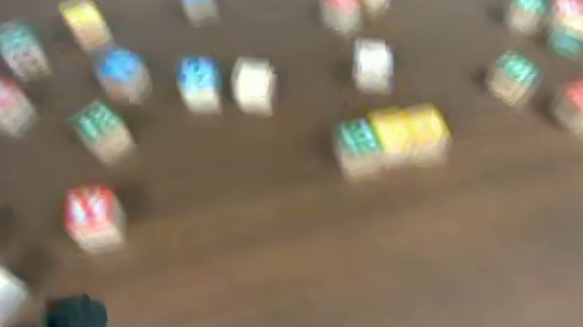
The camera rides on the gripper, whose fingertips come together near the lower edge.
How far do I need to slide sideways to line up with the green block near [356, 134]? I need it in meters. Positive means right.
Answer:
0.015
Which way to the blue-lettered cube near [198, 70] from the tool tip, left or right?
Answer:
left
How far forward until the jaws are level with the green block near [356, 134]? I need it in meters.
Answer:
0.298
Tell me the distance from the camera to the blue-lettered cube near [198, 70]. I need it in meters.
Answer:
0.437
